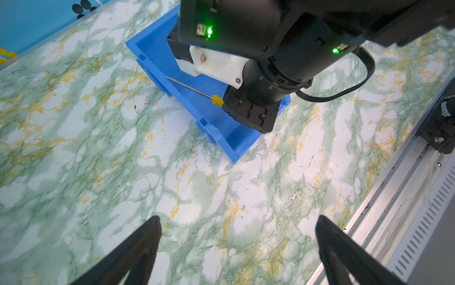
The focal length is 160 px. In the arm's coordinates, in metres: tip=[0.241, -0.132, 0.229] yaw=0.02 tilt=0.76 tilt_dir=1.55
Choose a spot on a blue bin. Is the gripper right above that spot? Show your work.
Blue bin: at (229, 134)
Going straight down, the gripper lands at: (225, 199)
Gap right in the image ≈ 0.007 m
Gap up in the image ≈ 0.121 m
Image right, in the arm's axes = (cos(yaw), sin(yaw)) = (cos(0.02), sin(0.02)) = (1.000, 0.020)
Image up, in the arm's axes = (-sin(yaw), cos(yaw)) = (-0.020, 1.000)
Move = gap right × image right + gap up × image up = 0.007 × (1.000, 0.020) + 0.121 × (-0.020, 1.000) = (0.005, 0.121) m
New position = tip + move = (0.241, -0.132) + (0.005, 0.121) = (0.246, -0.011) m
Length of the move = √(0.005² + 0.121²) = 0.121 m
Lined up (within 0.02 m)? 0.121 ≥ 0.02, so no
